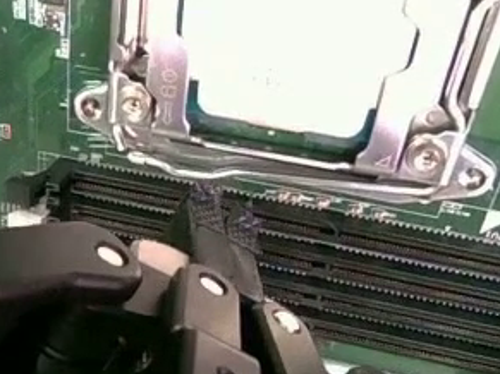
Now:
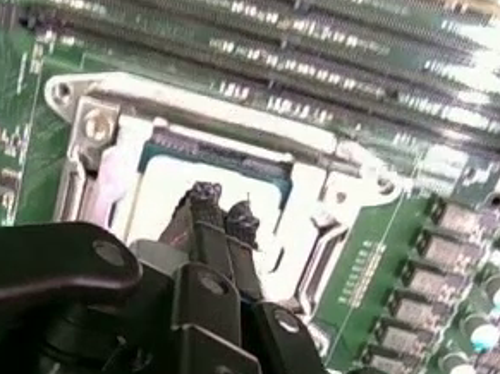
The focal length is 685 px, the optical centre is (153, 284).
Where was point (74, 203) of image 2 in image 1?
[132, 6]
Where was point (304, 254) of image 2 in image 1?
[451, 37]
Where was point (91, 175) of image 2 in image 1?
out of view
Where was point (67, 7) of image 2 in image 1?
out of view
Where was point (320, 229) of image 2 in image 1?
out of view
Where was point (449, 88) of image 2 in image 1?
out of view
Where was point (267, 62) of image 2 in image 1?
out of view
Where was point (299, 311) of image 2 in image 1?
[449, 125]
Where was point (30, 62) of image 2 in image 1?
out of view
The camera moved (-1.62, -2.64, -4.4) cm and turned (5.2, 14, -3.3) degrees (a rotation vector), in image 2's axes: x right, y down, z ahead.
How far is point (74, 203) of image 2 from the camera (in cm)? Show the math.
Match in image 1: (132, 6)
Lens distortion: small
Corrected for the turn = (132, 6) rotated by (-5.2, -14, 3.3) degrees = (-22, 62)
Parallax in y = 62 - 203 = -141 px
Pixels from centre = 62 - 284 = -222 px
Depth = (focal length * move down - pixels from centre * move ahead) / parallax = (685 * (-2.64) - (-222) * (-4.4)) / (-141) = (-1808.4 - 976.8) / (-141) = -2785.2 / (-141) = 19.8 cm
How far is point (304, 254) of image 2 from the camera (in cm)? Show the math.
Match in image 1: (451, 37)
Lens distortion: small
Corrected for the turn = (451, 37) rotated by (-5.2, -14, 3.3) degrees = (273, 131)
Parallax in y = 131 - 254 = -123 px
Pixels from centre = 131 - 284 = -153 px
Depth = (focal length * move down - pixels from centre * move ahead) / parallax = (685 * (-2.64) - (-153) * (-4.4)) / (-123) = (-1808.4 - 673.2) / (-123) = -2481.6 / (-123) = 20.2 cm
